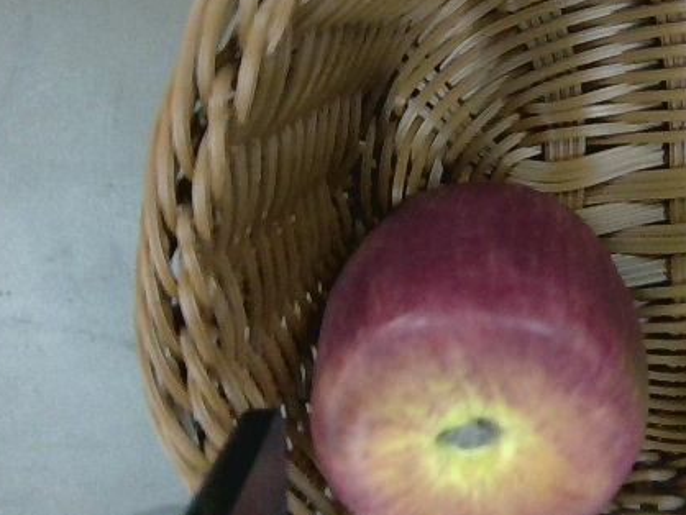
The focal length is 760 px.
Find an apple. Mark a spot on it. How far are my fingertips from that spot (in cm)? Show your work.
Where the fingertips would meet: pixel (510, 420), depth ≈ 16.0 cm
Apple: pixel (481, 376), depth ≈ 15.3 cm
Forward = object depth − fingertip depth = 15.3 − 16.0 = -0.7 cm
Right of the fingertips ≈ -0.6 cm
Down from the fingertips ≈ -1.1 cm
Distance = √(forward² + right² + down²) = √((-0.7)² + (-0.6)² + (-1.1)²) = 1.4 cm
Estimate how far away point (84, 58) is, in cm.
20.5
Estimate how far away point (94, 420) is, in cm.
23.2
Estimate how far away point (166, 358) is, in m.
0.16
